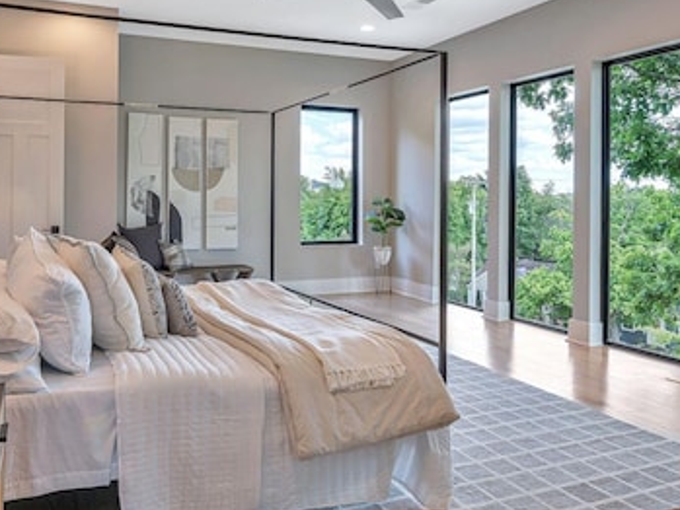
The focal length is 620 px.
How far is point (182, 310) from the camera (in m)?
2.896
